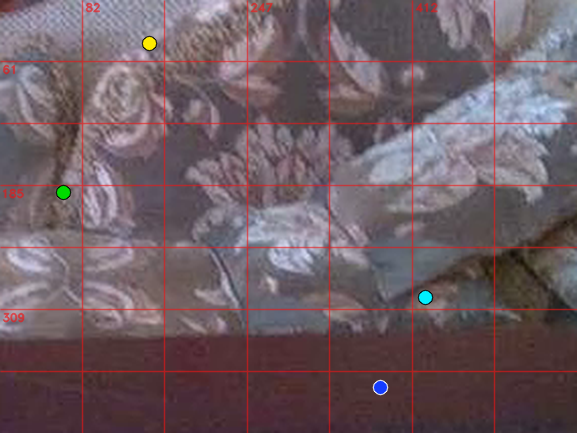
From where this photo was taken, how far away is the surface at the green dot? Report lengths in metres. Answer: About 1.28 meters.
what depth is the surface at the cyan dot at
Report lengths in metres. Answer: Roughly 1.02 meters.
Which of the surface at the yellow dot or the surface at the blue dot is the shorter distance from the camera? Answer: the surface at the blue dot
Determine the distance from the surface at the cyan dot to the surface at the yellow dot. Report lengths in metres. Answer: I get 0.60 meters.
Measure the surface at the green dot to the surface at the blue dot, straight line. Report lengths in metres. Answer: Around 1.02 meters.
